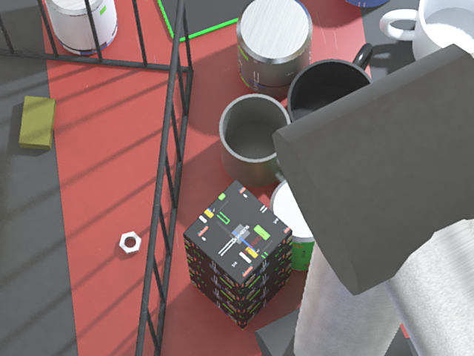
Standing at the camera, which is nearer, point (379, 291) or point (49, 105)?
point (379, 291)

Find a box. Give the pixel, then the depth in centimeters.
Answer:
(238, 254), 175.0 centimeters

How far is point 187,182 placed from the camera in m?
1.971

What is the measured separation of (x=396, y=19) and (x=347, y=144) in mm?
875

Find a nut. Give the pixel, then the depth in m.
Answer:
[133, 249], 1.942 m

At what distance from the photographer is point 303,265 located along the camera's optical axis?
6.297 ft

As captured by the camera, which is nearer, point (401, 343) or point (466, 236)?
point (466, 236)

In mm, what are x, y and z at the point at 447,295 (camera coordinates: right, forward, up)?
(118, 1091, -66)

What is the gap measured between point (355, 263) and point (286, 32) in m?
0.842

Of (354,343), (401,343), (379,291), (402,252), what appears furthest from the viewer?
(401,343)

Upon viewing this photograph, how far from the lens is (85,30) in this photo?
6.357ft

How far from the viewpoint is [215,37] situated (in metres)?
2.013

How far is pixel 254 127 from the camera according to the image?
198.2 cm

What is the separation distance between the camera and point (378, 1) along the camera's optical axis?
2002mm

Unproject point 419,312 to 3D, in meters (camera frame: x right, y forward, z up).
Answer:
(0.103, 1.103, -0.076)

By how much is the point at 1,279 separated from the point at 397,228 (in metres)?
0.933

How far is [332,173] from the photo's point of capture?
1068 mm

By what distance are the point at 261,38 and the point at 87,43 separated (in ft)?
0.628

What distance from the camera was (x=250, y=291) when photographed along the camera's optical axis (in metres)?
1.809
